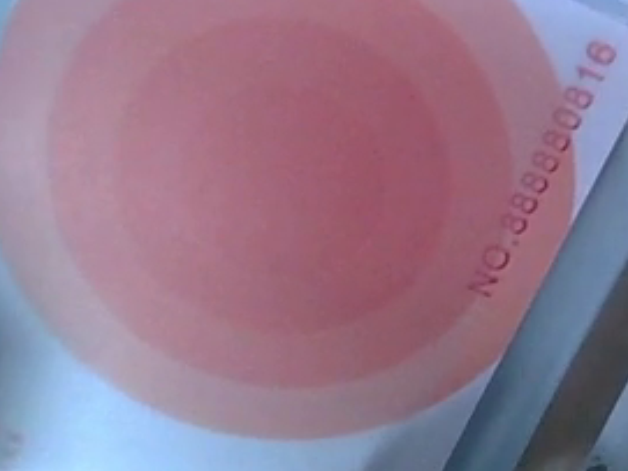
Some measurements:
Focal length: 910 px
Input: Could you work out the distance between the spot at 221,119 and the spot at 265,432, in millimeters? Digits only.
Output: 32
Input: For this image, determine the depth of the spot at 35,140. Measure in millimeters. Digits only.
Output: 92
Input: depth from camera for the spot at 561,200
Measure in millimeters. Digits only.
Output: 84
